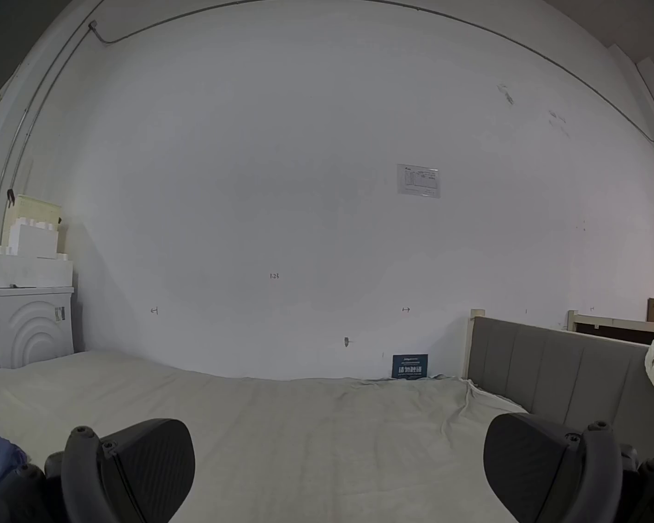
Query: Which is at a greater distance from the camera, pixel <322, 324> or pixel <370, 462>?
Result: Pixel <322, 324>
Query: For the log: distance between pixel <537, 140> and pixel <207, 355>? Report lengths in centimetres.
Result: About 238.9cm
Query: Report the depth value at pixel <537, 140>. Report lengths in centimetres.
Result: About 128.6cm
